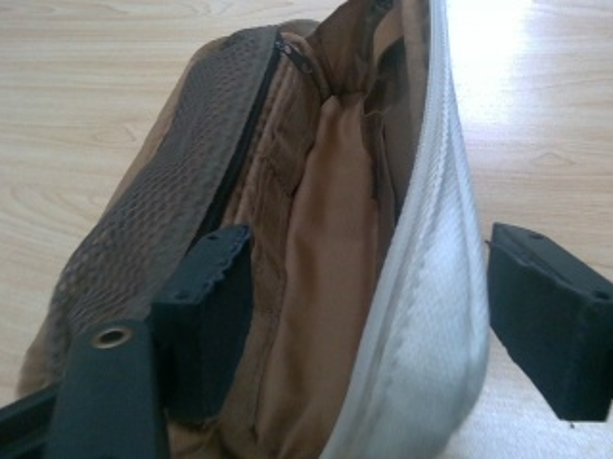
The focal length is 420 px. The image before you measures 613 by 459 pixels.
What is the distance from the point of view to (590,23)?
0.278 meters

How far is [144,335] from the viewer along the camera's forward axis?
67 mm

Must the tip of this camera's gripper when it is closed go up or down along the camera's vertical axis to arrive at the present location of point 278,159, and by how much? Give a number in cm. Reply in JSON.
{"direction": "up", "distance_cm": 3.8}

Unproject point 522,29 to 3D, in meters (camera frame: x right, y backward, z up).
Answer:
(0.153, -0.284, 0.142)

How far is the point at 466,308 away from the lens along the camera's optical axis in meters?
0.066

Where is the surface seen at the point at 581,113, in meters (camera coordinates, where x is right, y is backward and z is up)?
(0.156, -0.224, 0.066)

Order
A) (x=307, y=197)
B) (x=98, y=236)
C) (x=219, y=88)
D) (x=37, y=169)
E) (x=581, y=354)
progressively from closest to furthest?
(x=581, y=354)
(x=98, y=236)
(x=219, y=88)
(x=307, y=197)
(x=37, y=169)

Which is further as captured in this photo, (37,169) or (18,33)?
(18,33)

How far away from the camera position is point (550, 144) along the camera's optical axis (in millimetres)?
213

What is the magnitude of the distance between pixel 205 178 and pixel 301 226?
0.197 ft

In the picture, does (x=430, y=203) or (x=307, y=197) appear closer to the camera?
(x=430, y=203)

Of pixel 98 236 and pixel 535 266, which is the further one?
pixel 98 236

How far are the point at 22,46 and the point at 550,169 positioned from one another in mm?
428

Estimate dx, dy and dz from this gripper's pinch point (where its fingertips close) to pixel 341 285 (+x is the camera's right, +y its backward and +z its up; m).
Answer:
(-0.001, -0.064, -0.017)

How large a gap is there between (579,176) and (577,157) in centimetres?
1.4

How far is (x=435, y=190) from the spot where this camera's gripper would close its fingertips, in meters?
0.041

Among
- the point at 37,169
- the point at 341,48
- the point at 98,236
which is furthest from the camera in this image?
the point at 37,169

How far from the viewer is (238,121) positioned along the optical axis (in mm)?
167

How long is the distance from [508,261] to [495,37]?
0.858ft

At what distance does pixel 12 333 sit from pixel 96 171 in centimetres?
10.1

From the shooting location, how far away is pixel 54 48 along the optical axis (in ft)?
1.195

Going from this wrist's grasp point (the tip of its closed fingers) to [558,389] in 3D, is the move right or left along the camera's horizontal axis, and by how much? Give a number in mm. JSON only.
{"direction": "right", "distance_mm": 28}

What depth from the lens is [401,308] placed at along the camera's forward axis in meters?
0.065

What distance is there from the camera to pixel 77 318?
0.107 m

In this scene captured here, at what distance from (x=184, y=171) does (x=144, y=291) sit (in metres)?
0.062

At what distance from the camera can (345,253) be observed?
18.6 centimetres

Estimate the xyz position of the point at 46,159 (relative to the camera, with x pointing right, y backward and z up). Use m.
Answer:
(-0.160, -0.268, 0.043)
